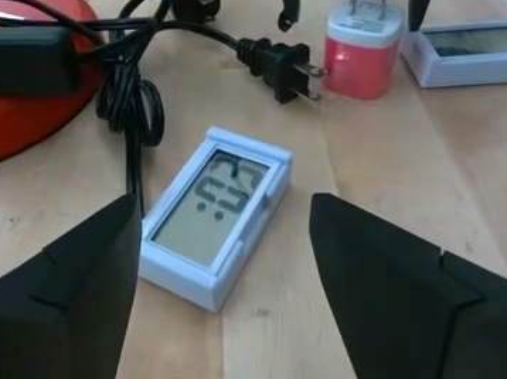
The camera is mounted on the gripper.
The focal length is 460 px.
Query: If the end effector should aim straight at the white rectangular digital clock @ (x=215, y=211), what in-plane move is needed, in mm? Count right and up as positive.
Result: 0, -23
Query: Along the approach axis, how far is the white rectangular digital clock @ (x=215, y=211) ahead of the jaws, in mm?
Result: 39
